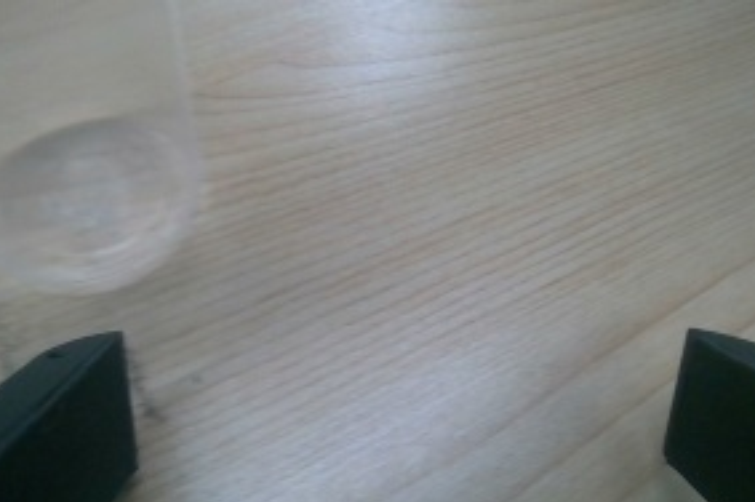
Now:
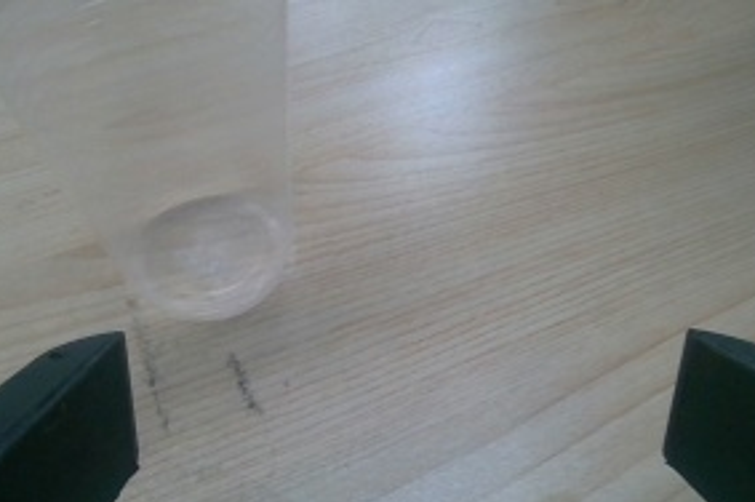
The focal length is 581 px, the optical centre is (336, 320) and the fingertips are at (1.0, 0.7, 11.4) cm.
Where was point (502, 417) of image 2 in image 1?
[486, 413]
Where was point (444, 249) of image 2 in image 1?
[405, 185]
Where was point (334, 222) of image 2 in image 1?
[261, 152]
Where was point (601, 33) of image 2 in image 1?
out of view
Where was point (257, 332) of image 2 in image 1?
[157, 307]
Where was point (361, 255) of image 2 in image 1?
[297, 195]
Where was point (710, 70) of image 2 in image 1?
out of view
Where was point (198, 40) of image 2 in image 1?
out of view
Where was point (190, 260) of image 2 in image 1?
[64, 209]
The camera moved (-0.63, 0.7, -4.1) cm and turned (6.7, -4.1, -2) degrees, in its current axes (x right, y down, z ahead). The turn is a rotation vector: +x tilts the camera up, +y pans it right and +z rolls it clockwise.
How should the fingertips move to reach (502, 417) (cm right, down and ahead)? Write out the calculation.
In image 1: (486, 413)
Lens distortion: small
Without the rotation = (486, 413) rotated by (-6.7, 4.1, 2) degrees = (531, 493)
Parallax in y = 493 - 417 = 76 px
Pixels from centre = 493 - 320 = 173 px
Depth = (focal length · move down - pixels from centre · move ahead) / parallax = (581 · 0.7 - 173 · (-4.1)) / 76 = (406.7 - (-709.3)) / 76 = 1116 / 76 = 14.7 cm
Right of the camera = (x - centre x) · depth / focal length = (502 - 336) · 14.7 / 581 = 4.2 cm
Down from the camera = (y - centre y) · depth / focal length = (417 - 320) · 14.7 / 581 = 2.5 cm
From the fingertips = (right, down, depth) - fingertips = (4.2, 2.5, 14.7) - (1.0, 0.7, 11.4) = (3.2, 1.8, 3.3) cm
If I closed now, would that point be between the fingertips? no
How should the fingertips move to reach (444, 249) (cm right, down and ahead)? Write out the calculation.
In image 1: (405, 185)
Lens distortion: small
Without the rotation = (405, 185) rotated by (-6.7, 4.1, 2) degrees = (449, 257)
Parallax in y = 257 - 249 = 8 px, too small to triangulate
Estimated depth ≈ 17.7 cm
Right of the camera = (x - centre x) · depth / focal length = (444 - 336) · 17.7 / 581 = 3.3 cm
Down from the camera = (y - centre y) · depth / focal length = (249 - 320) · 17.7 / 581 = -2.2 cm
From the fingertips = (right, down, depth) - fingertips = (3.3, -2.2, 17.7) - (1.0, 0.7, 11.4) = (2.3, -2.9, 6.3) cm
If I closed now, would that point be between the fingertips? no
